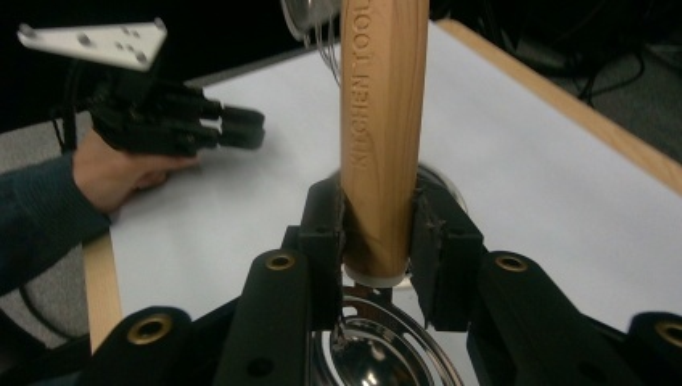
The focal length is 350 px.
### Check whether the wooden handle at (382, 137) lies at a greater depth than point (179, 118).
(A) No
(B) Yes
A

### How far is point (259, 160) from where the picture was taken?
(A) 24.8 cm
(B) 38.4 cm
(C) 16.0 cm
B

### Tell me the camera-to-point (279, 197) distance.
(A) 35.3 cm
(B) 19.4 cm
A

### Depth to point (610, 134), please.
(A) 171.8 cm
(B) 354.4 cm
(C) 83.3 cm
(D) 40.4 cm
D

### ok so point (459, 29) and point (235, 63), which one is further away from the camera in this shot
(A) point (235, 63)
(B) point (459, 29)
A

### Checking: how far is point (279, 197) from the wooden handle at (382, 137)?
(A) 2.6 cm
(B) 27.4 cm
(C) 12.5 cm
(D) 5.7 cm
B

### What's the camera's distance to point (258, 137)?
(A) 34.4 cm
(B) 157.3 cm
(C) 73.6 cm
A

